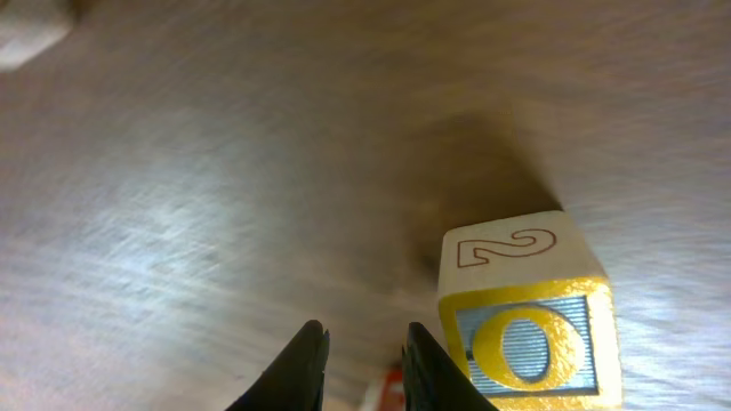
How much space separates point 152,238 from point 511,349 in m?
0.115

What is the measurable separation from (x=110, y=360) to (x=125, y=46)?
0.130m

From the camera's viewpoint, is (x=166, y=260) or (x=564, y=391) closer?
(x=564, y=391)

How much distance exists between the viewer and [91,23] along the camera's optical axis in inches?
4.05

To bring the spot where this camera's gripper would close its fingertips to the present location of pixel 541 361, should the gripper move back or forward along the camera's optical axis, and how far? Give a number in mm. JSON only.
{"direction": "back", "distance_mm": 26}

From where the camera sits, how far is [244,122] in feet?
0.334

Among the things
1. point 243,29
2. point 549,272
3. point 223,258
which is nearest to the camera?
point 549,272

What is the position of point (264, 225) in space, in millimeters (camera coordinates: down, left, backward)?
(6, 30, -112)

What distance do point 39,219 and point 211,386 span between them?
9.1cm

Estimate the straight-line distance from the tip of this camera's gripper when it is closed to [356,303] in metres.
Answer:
0.019

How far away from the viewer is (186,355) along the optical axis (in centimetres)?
14.3

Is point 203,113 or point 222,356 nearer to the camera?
point 203,113

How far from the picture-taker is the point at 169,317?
13.8cm

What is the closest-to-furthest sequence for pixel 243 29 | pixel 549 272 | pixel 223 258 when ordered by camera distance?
pixel 549 272 → pixel 243 29 → pixel 223 258

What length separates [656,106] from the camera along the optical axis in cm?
7.7

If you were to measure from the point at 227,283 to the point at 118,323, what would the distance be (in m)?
0.061

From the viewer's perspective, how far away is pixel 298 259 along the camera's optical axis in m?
0.113

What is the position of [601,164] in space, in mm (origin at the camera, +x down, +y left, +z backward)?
(-9, -54, -83)

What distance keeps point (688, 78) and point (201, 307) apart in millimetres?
149

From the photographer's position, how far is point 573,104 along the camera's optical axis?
3.16 inches

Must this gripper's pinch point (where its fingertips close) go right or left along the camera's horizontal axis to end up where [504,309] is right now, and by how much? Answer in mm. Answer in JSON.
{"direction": "right", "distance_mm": 26}

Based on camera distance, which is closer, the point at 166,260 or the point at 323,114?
the point at 323,114

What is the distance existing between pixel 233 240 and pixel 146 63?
0.185ft

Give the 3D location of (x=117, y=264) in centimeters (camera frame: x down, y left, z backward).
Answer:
(2.2, 9.0, -13.5)

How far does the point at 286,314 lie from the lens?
0.402 feet

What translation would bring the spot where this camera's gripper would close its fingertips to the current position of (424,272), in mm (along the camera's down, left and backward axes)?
(-16, -18, -9)

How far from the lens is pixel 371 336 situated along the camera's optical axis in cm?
11.6
